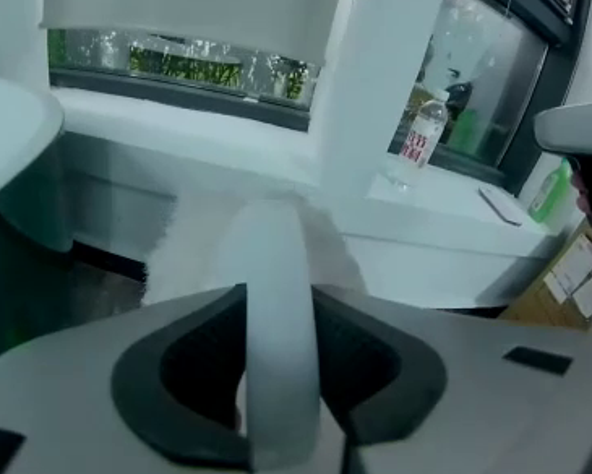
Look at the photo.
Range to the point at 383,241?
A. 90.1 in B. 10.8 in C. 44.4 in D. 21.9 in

D

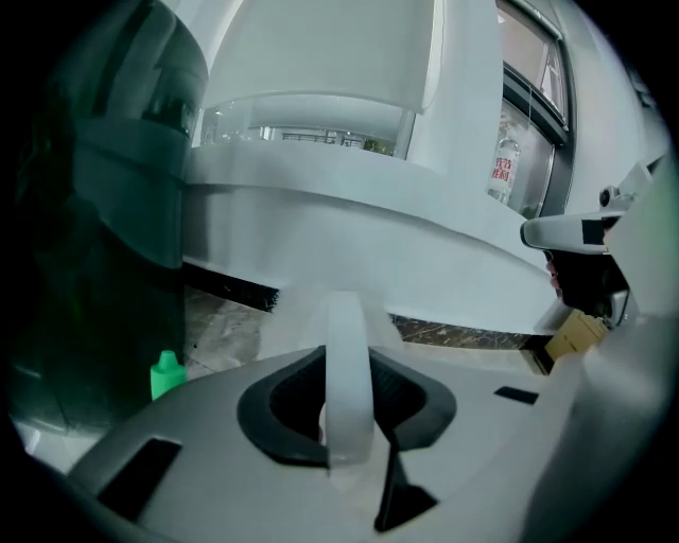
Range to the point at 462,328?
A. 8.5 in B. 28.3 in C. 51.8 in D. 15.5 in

D

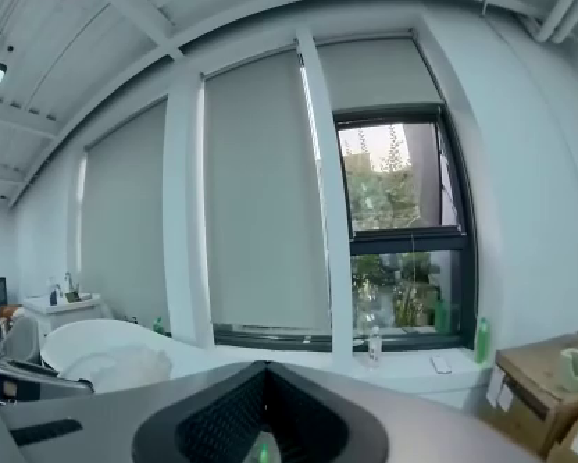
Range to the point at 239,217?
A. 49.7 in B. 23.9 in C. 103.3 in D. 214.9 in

A

